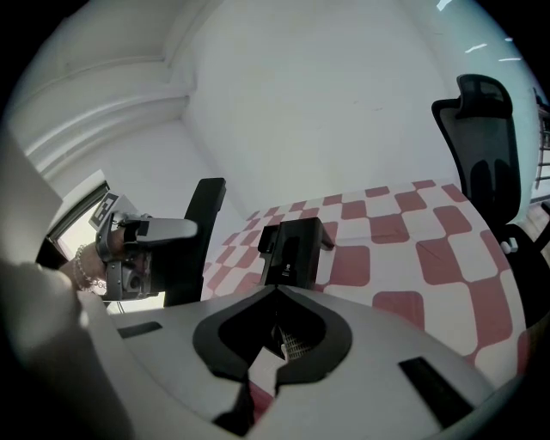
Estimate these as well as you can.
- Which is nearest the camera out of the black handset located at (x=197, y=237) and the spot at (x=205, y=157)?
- The black handset located at (x=197, y=237).
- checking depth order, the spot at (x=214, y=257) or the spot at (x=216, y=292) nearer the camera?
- The spot at (x=216, y=292).
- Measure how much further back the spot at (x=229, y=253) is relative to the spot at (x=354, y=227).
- 18.2 cm.
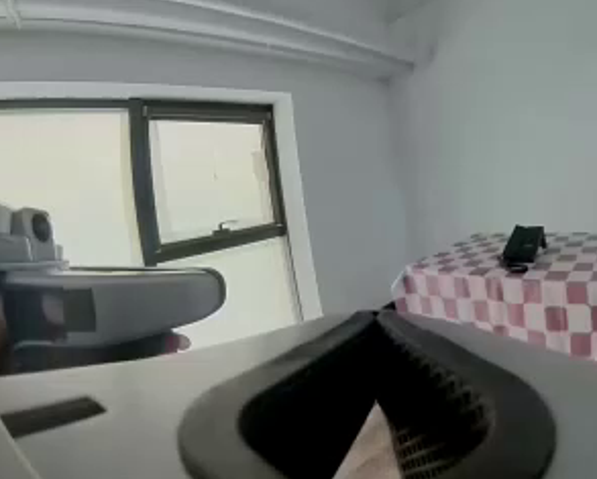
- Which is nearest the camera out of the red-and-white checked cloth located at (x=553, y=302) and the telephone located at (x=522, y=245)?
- The red-and-white checked cloth.
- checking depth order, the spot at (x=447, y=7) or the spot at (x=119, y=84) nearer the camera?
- The spot at (x=119, y=84).
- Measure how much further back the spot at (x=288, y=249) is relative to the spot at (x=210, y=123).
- 30.0 cm.
